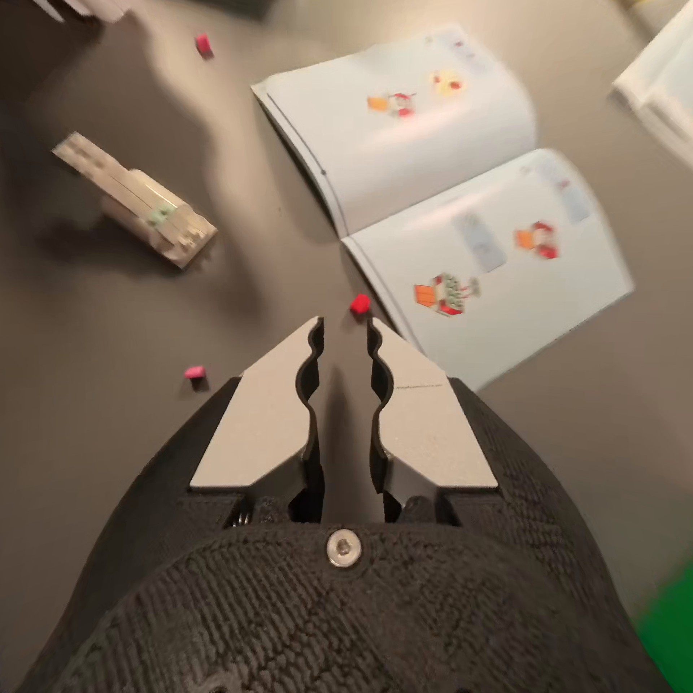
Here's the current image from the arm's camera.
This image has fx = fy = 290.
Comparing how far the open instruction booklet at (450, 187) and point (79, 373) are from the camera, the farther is the open instruction booklet at (450, 187).
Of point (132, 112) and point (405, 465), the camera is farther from point (132, 112).
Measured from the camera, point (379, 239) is 18.4 cm away.
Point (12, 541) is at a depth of 13.8 cm.
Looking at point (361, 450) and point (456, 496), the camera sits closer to point (456, 496).
